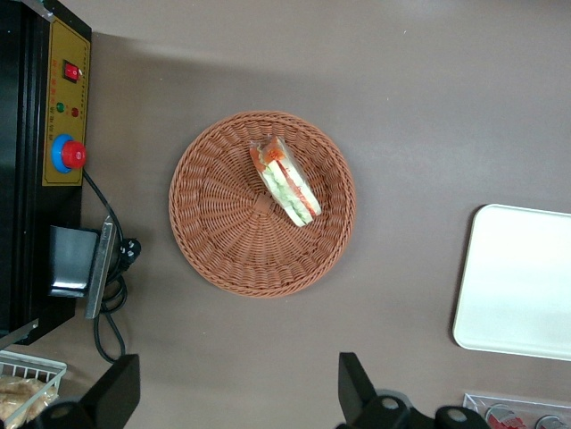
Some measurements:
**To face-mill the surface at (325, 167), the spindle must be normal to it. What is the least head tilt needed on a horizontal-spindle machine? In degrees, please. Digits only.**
41

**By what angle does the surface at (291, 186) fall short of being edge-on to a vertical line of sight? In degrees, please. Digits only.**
45

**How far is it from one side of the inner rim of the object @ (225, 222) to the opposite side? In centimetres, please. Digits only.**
27.3

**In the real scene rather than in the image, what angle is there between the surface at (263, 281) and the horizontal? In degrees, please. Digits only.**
47

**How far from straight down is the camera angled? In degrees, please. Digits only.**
5

